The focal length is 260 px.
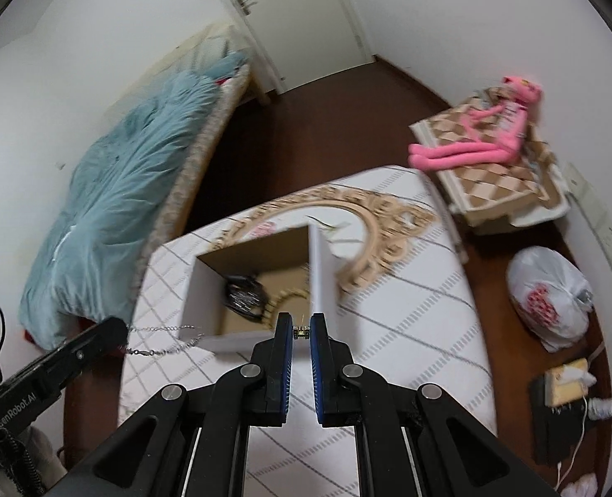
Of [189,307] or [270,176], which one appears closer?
[189,307]

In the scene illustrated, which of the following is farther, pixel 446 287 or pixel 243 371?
pixel 446 287

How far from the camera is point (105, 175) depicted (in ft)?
4.10

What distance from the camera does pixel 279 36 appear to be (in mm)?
1575

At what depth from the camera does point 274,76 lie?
1888 mm

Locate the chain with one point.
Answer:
[161,340]

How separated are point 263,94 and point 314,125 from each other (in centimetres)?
88.9

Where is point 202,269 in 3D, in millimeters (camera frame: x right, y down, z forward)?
(-143, 28, 333)

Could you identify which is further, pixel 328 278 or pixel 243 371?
pixel 328 278

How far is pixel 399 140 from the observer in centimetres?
108.3

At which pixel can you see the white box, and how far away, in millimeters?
(235,340), 242 millimeters

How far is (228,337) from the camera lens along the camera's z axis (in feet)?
0.77

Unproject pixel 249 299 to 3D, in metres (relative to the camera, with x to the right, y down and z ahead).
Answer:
(-0.072, 0.065, 0.320)

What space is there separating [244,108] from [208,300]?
7.410ft

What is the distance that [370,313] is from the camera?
10.47 inches

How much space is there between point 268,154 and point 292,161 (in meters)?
0.23

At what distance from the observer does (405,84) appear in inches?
54.46

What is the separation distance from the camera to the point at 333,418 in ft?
0.20

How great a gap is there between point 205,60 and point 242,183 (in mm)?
1259
